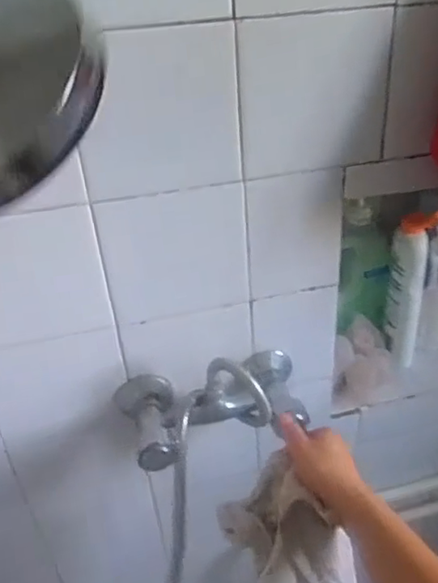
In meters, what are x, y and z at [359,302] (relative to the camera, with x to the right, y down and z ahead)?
(0.203, 0.015, 0.837)

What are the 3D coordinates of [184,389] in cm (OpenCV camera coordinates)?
(-3.7, 11.5, 70.6)

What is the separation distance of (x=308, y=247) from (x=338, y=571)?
322 millimetres

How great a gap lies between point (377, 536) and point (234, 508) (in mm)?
176

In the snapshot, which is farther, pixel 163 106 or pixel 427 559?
pixel 163 106

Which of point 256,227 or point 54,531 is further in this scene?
point 54,531

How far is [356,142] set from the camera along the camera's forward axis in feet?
1.906

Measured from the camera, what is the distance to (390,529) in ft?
1.548

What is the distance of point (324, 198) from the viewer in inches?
24.03

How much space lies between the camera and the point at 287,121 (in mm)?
555

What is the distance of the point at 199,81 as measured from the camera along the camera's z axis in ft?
1.734

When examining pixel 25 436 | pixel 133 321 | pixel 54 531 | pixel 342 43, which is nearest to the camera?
pixel 342 43

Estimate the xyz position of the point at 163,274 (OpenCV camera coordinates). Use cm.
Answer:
(-5.7, -1.9, 63.1)

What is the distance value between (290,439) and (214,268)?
0.194 m

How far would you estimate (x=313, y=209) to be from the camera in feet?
2.022

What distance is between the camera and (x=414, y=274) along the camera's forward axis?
0.771 m

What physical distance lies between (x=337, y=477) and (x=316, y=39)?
0.388 m

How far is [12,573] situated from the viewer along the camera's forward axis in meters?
0.824

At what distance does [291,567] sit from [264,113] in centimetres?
41.9

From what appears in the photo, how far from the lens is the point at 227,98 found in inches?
21.15

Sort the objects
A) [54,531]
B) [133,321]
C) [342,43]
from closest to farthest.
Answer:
[342,43]
[133,321]
[54,531]

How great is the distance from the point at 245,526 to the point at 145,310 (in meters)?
0.247

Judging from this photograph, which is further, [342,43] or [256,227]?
[256,227]
